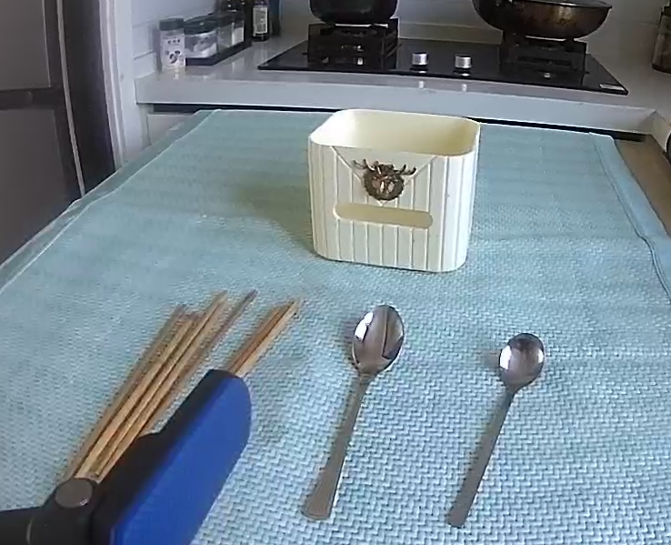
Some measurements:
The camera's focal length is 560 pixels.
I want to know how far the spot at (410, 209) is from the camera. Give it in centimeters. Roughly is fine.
approx. 52 centimeters
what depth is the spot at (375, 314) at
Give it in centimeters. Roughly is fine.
approx. 46 centimeters
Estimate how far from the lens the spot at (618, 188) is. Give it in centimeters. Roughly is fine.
approx. 70 centimeters
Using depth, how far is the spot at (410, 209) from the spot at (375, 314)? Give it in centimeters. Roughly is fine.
approx. 12 centimeters
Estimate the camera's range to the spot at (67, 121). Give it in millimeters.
approx. 1079 millimeters
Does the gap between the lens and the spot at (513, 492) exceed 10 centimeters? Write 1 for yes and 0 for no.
1
